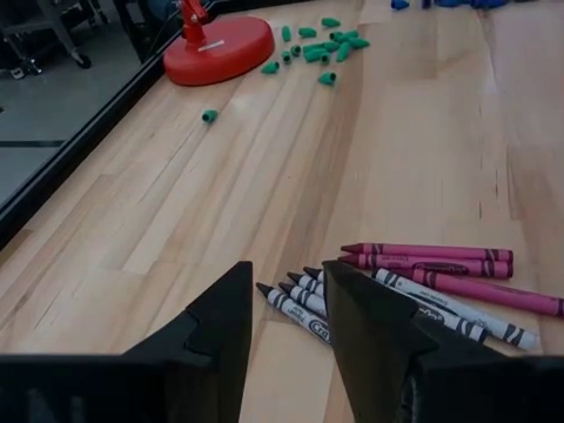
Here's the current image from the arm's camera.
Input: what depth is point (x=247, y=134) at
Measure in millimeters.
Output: 360 mm
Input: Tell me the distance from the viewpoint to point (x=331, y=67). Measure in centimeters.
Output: 42.1 cm
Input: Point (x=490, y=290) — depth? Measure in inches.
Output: 7.9 in
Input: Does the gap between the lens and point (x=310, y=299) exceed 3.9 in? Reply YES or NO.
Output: YES
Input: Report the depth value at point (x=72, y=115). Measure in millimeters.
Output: 2520 mm
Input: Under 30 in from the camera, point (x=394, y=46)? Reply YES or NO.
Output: YES
